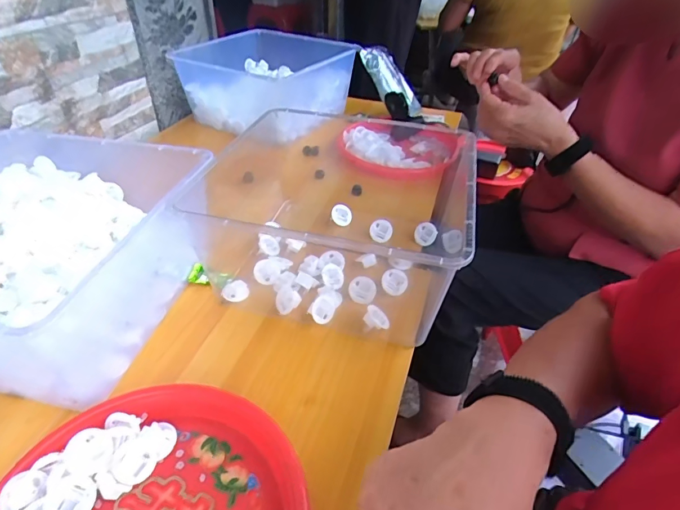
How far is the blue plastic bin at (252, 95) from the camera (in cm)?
85.2
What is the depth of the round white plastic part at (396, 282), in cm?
52.6
